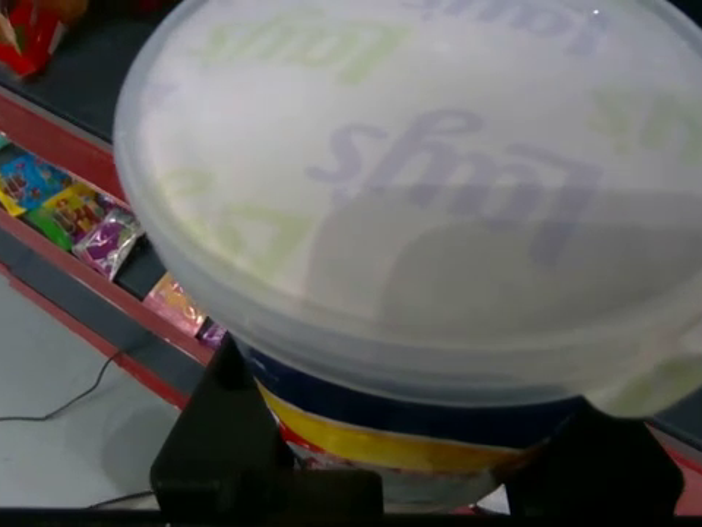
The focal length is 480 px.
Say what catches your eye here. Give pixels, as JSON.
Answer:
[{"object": "lid", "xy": [451, 191]}]

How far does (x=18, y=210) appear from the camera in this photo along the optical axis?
2.773 ft

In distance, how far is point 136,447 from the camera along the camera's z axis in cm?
112.9

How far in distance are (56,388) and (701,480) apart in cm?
132.2

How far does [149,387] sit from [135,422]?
3.77 inches

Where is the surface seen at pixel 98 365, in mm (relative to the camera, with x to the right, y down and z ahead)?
(-631, 256, 1204)

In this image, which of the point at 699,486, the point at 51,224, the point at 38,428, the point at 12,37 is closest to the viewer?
the point at 699,486

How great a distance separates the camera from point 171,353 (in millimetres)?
1135

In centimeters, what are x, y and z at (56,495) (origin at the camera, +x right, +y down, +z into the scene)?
(-67.1, 52.8, 109.2)

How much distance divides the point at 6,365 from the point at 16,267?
0.252 m

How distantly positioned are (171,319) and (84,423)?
2.023 ft

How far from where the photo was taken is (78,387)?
1.187m

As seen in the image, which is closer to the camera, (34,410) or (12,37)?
(12,37)

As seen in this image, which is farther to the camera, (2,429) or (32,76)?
(2,429)

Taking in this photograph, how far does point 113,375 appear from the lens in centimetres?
119.3

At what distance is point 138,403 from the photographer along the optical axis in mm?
1165

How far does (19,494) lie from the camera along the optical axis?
1.093 m

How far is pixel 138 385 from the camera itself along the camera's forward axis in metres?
1.180
